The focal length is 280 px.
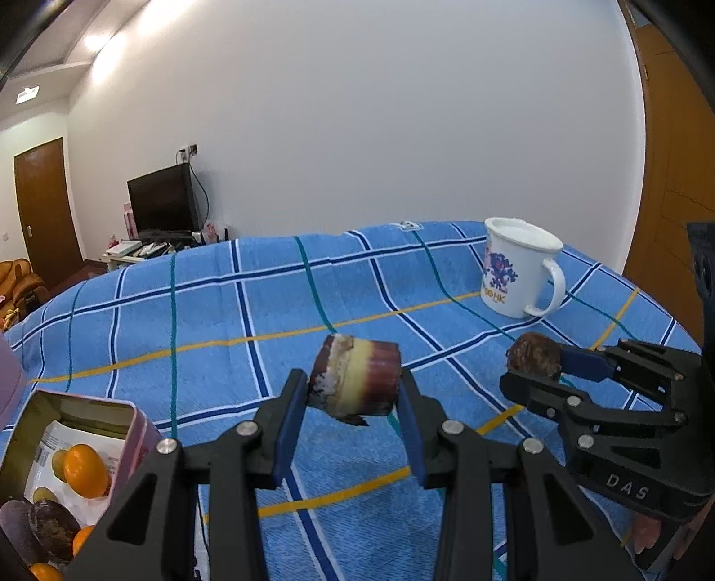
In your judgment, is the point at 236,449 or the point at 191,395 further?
the point at 191,395

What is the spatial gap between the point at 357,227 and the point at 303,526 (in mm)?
1273

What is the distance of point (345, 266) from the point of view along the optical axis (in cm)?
30.8

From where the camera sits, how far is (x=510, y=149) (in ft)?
3.02

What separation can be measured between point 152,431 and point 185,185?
1.64m

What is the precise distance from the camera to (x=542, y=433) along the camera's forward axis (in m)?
0.15

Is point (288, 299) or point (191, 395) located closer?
point (191, 395)

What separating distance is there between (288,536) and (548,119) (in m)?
1.40

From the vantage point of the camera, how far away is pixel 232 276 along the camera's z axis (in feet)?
0.90

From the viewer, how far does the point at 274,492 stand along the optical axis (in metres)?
0.12

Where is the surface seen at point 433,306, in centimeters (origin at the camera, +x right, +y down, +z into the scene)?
(8.5, 1.8, 29.9)

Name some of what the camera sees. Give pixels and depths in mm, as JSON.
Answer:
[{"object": "white lidded mug", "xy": [520, 266], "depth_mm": 251}, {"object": "blue checked cloth", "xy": [223, 323], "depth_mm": 248}, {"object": "open pink tin box", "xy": [144, 444], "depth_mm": 103}]

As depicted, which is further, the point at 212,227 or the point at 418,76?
the point at 212,227

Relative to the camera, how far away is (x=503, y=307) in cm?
28.5

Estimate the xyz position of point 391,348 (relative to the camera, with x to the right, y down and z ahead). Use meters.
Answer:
(0.015, 0.025, 0.117)

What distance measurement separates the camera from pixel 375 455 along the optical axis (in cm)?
14.7

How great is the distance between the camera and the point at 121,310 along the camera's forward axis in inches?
8.63

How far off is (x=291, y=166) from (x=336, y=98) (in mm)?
405
